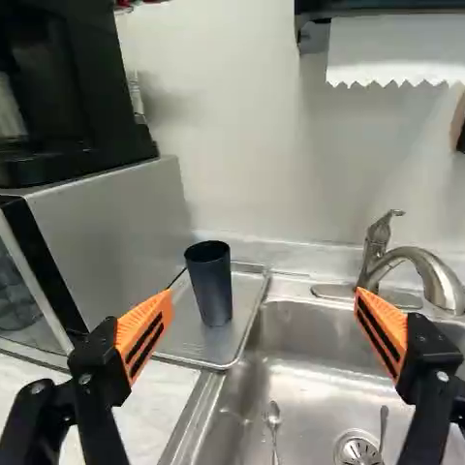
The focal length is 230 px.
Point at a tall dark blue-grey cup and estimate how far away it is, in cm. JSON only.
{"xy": [208, 263], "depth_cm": 41.1}
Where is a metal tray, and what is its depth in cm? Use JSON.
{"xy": [193, 344], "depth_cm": 44.6}
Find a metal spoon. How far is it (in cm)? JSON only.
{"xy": [273, 414], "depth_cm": 52.2}
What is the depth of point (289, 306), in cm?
56.9
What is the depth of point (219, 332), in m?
0.472
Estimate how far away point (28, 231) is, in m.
0.264
